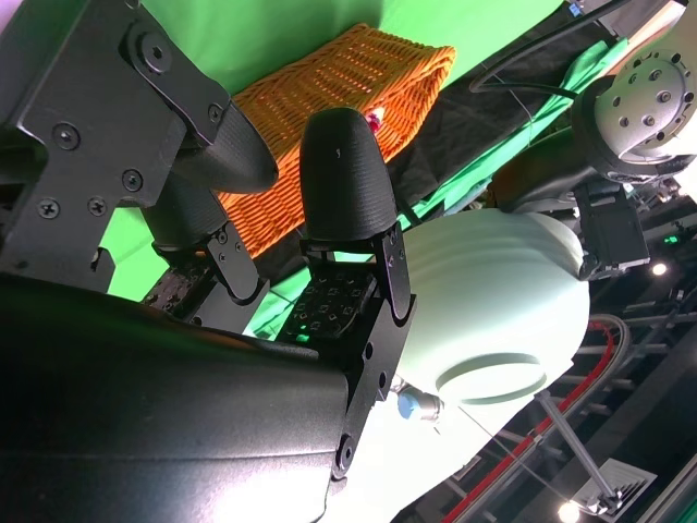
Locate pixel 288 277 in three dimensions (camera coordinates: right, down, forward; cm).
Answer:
(-15.7, 4.1, 100.9)

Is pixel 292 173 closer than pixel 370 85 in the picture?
No

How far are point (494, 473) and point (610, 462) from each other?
39.21 inches

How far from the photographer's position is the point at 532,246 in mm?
326

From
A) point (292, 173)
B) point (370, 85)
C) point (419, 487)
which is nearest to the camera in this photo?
point (370, 85)

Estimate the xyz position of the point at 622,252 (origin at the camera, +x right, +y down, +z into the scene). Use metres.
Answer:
(0.183, -0.005, 0.285)

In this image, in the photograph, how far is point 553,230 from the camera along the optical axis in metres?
0.342

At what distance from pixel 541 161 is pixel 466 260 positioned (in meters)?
0.089

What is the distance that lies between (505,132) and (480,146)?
0.074m

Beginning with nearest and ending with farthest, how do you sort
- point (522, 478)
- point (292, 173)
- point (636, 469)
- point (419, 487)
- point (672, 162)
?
point (672, 162) < point (292, 173) < point (419, 487) < point (636, 469) < point (522, 478)

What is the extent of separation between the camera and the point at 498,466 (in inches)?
142.78

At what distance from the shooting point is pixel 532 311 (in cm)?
31.8

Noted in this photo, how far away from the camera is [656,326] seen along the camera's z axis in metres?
3.805

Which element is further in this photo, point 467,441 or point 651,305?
point 651,305

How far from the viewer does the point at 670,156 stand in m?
0.244

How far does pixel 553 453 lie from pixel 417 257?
3.746m

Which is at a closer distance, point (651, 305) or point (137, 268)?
point (137, 268)

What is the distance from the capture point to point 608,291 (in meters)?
4.591

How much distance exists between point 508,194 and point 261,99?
0.698 feet

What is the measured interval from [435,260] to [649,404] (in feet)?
11.991

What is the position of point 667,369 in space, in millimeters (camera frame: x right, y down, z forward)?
(2428, 851, 3239)

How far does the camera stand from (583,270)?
12.44 inches

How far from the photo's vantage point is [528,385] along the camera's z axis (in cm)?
38.6
